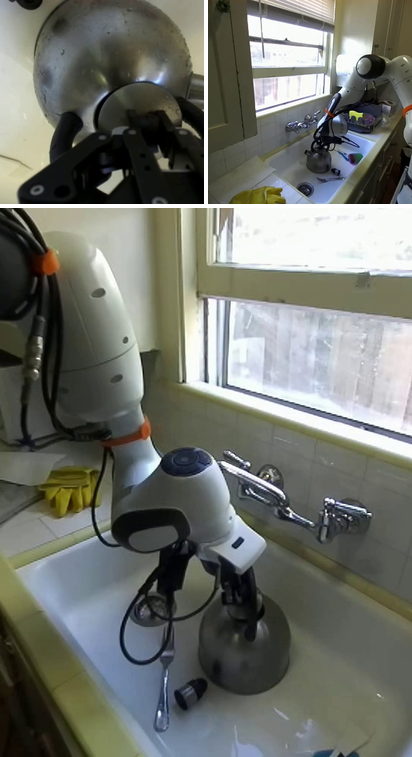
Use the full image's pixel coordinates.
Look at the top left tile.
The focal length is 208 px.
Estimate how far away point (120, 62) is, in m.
0.156
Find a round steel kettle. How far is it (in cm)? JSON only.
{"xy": [105, 51], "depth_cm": 15.6}
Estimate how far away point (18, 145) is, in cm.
35.5
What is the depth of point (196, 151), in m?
0.101
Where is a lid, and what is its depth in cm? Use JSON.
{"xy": [136, 97], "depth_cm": 15.3}
